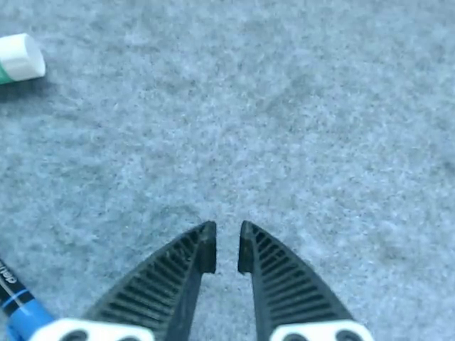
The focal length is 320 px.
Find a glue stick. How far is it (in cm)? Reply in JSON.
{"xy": [17, 58], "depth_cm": 14.2}
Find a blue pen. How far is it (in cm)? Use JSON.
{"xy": [17, 312], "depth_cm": 12.5}
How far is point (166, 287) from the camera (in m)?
0.088
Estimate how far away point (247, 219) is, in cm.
15.0
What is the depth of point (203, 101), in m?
0.162
